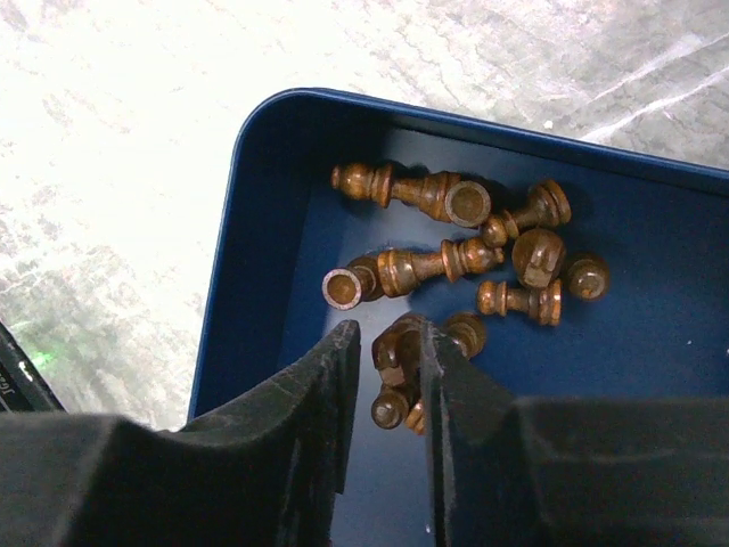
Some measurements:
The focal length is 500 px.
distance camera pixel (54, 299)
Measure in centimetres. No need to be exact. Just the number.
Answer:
24
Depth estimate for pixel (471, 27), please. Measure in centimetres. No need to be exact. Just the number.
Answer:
17
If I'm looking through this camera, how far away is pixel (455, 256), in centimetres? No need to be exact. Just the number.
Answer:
16
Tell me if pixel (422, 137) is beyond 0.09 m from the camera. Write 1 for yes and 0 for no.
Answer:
1
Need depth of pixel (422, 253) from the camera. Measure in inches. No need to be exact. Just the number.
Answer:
7
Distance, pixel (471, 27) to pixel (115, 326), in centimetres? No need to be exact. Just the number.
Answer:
19
